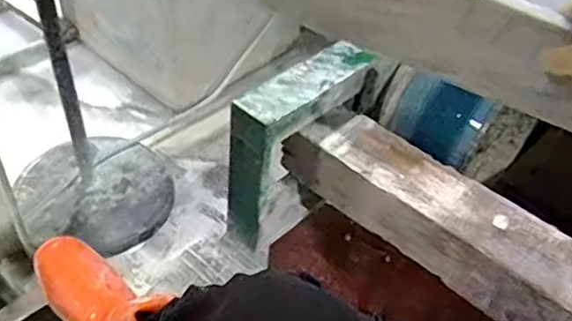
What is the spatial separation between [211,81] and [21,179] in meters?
0.570

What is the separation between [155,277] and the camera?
4.517 feet

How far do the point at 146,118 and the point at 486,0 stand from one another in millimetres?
1384

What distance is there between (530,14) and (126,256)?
1113 mm

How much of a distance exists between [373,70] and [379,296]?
0.449 m

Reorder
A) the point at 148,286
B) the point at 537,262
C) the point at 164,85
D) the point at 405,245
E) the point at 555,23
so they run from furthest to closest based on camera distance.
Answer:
the point at 164,85
the point at 148,286
the point at 405,245
the point at 537,262
the point at 555,23

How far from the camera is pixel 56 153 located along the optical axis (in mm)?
1562

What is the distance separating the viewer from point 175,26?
5.213 ft

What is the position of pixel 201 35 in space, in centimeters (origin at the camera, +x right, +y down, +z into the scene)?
(-22.6, -32.8, 163.1)

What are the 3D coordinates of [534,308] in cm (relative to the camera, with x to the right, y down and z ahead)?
(27.7, 16.6, 67.8)

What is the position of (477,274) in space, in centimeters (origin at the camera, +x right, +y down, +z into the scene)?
(22.5, 13.6, 71.6)

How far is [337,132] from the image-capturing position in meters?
0.825

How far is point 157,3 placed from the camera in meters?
1.570

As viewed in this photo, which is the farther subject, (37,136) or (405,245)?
(37,136)

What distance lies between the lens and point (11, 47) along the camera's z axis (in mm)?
2028

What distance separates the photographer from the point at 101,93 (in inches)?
71.08

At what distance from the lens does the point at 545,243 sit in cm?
71.2

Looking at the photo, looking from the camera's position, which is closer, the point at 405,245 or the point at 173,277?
the point at 405,245

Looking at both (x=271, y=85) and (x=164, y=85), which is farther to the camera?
(x=164, y=85)

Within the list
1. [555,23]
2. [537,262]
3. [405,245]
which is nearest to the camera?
[555,23]

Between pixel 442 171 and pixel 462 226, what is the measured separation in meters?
0.087

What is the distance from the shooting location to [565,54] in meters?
0.504

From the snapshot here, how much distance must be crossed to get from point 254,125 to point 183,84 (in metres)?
1.043
